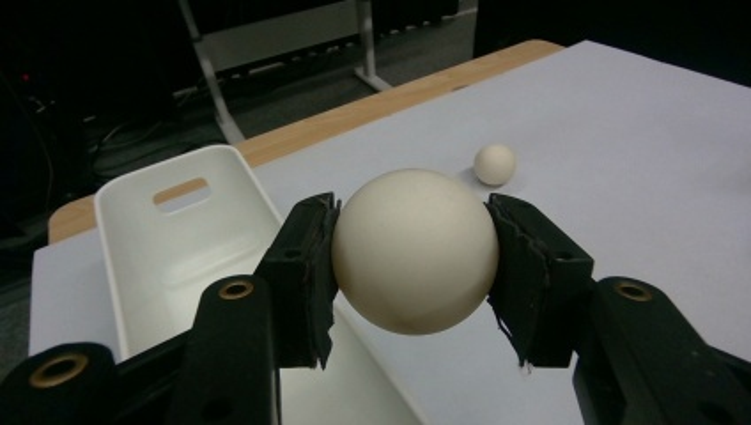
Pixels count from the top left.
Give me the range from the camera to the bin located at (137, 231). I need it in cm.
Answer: Depth: 29 cm.
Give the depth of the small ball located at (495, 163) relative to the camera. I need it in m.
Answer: It's about 0.36 m away.
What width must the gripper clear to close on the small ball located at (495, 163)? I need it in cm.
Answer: About 4 cm, judging by the image.
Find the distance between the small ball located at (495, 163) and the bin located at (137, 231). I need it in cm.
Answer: My estimate is 31 cm.
